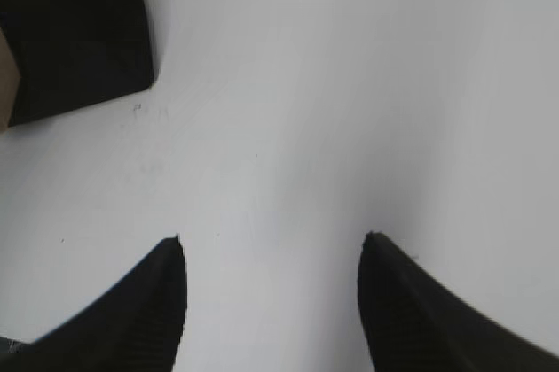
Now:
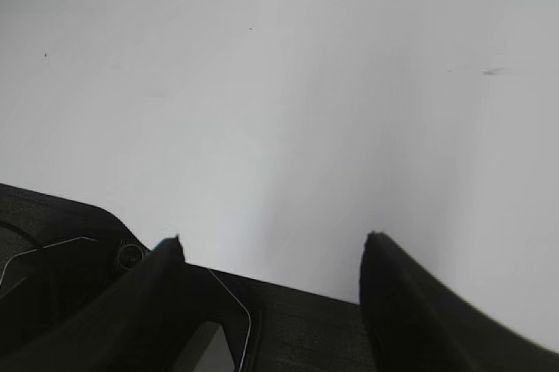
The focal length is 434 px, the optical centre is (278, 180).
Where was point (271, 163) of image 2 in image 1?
[243, 331]
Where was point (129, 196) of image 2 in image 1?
hidden
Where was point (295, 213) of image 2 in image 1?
[261, 371]
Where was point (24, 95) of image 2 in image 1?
[48, 276]
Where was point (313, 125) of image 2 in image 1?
[275, 300]
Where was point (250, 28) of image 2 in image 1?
[226, 220]
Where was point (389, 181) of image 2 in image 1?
[334, 346]
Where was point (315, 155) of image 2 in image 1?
[277, 324]
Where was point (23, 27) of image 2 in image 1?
[45, 220]
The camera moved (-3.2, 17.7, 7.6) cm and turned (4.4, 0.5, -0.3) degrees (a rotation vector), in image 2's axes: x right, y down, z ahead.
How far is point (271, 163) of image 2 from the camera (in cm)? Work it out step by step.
Same point in image 1: (243, 331)
Lens distortion: small
Corrected for the turn = (243, 331) rotated by (-4.4, -0.5, 0.3) degrees = (237, 369)
Disparity in y = 369 - 163 = 206 px
Pixels from centre = 369 - 180 = 189 px
Depth = (focal length * move down - pixels from centre * move ahead) / disparity = (434 * 17.7 - 189 * 7.6) / 206 = (7681.8 - 1436.4) / 206 = 6245.4 / 206 = 30.3 cm
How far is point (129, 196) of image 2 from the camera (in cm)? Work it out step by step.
Same point in image 1: hidden, so can't triangulate
Depth: about 30.4 cm
